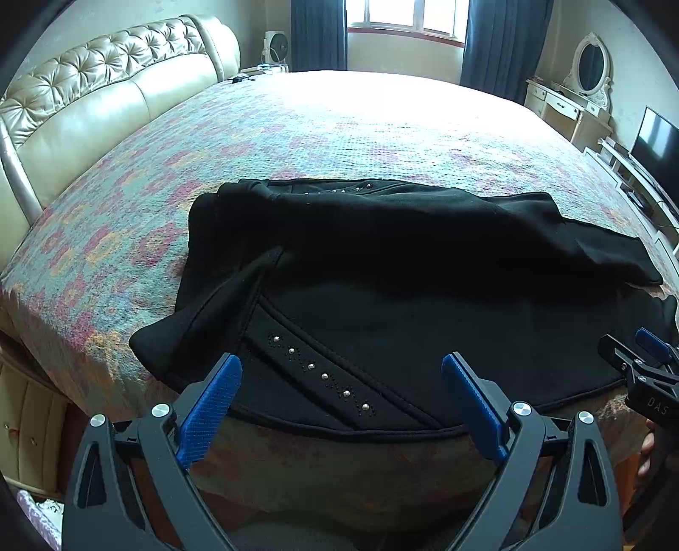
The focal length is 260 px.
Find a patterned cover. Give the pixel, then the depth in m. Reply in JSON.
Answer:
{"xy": [339, 126], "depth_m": 0.456}

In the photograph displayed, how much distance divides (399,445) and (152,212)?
40.1 cm

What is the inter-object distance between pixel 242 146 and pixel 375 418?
0.47m

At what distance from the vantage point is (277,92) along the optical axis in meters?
0.75

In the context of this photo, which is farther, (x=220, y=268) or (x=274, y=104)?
(x=274, y=104)

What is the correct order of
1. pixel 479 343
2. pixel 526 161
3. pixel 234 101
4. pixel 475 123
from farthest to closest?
pixel 234 101
pixel 475 123
pixel 526 161
pixel 479 343

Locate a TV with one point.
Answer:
(657,148)

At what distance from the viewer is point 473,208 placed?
22.5 centimetres

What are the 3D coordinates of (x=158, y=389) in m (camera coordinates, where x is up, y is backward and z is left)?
(-0.083, -0.158, 0.143)

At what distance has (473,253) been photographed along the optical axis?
0.23 m

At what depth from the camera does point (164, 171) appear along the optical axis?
1.255 ft

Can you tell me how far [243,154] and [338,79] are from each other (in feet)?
2.87

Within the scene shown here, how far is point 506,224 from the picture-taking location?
0.735ft

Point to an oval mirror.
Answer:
(590, 71)

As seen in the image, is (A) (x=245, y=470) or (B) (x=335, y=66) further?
(B) (x=335, y=66)

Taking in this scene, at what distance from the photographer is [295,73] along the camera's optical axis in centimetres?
112.4

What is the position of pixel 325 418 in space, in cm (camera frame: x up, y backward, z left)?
(-8.7, -15.5, 1.0)

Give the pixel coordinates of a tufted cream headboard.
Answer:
(106, 93)

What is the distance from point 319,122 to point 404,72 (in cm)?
258.5

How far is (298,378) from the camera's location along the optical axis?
17.3 cm

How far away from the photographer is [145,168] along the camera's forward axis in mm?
413
